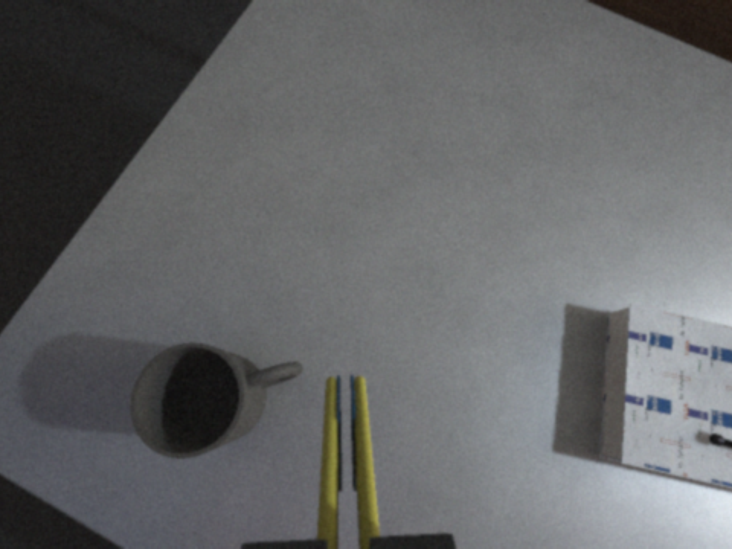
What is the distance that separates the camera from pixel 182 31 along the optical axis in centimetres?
127.1

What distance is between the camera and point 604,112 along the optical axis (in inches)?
17.59

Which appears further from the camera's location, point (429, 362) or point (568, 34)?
point (568, 34)

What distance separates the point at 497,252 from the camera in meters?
0.40

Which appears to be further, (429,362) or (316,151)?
(316,151)

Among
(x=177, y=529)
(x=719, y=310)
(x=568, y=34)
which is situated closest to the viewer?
(x=177, y=529)

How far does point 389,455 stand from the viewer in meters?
0.35

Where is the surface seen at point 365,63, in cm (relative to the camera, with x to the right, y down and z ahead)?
(-0.1, -22.1, 44.9)

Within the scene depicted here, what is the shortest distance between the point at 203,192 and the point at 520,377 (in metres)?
0.33

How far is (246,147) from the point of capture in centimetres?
41.7

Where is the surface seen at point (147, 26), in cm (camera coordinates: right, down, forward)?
(-64.9, -73.5, 126.9)

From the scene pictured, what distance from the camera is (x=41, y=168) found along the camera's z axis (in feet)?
3.72

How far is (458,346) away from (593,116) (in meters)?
0.28

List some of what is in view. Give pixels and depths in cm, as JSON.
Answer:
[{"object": "mug", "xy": [200, 398], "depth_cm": 35.0}, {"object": "bolt", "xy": [731, 444], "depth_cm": 32.7}, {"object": "book", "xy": [731, 398], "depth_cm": 34.4}]

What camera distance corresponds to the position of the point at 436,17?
469mm

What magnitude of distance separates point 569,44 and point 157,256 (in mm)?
478

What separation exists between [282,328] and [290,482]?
123 millimetres

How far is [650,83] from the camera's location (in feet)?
1.51
